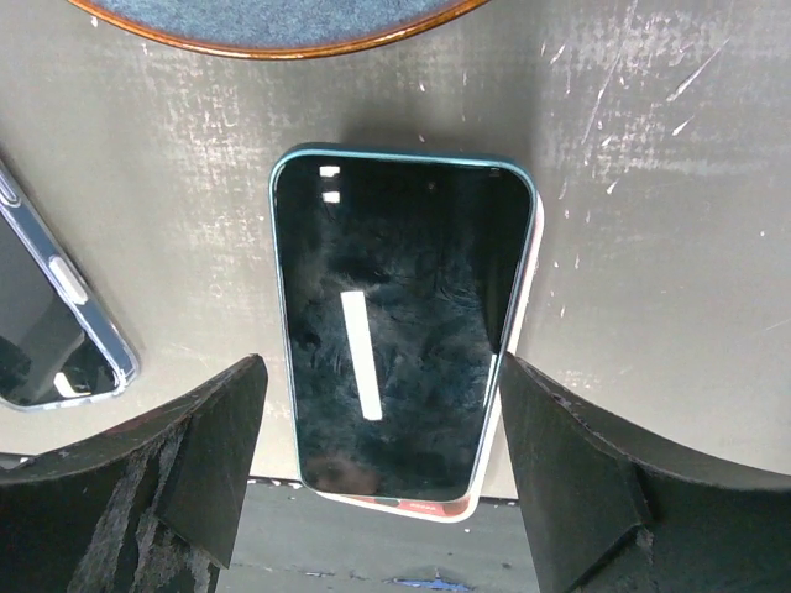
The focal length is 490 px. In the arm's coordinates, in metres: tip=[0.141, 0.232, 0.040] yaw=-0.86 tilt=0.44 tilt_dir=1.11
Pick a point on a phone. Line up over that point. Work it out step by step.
Phone: pixel (402, 247)
Where the gripper would land: (386, 355)
Gap right in the picture: about 0.004 m
Gap up in the picture: about 0.039 m
Picture right, in the arm's axes = (cos(yaw), sin(yaw)) = (cos(-0.86), sin(-0.86)) = (0.652, -0.758)
Picture up, in the arm's axes = (-sin(yaw), cos(yaw)) = (0.758, 0.652)
Move = gap right * picture right + gap up * picture up = 0.004 * (0.652, -0.758) + 0.039 * (0.758, 0.652) = (0.032, 0.022) m
New position = tip + move = (0.141, 0.232) + (0.032, 0.022) = (0.173, 0.254) m
Distance to move = sqrt(0.032^2 + 0.022^2) = 0.039 m
Lined up before the move (within 0.02 m)? 0.039 >= 0.02, so no
